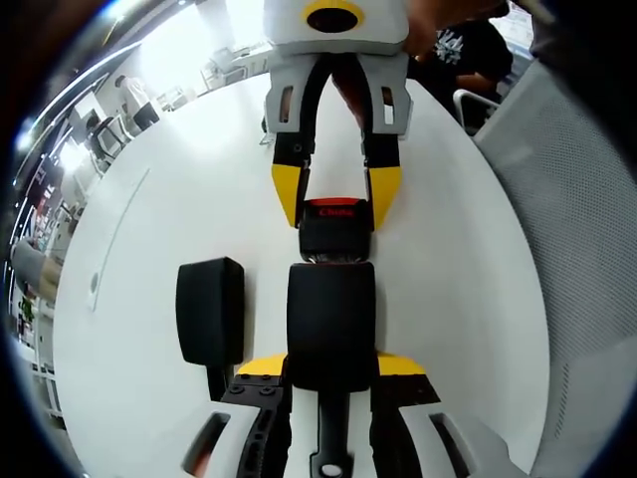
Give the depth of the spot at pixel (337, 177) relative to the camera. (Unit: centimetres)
~18.5 cm
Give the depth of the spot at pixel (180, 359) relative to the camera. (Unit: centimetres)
~12.4 cm
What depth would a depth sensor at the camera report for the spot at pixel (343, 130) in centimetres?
~22.0 cm
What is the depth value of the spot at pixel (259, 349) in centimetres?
~12.6 cm
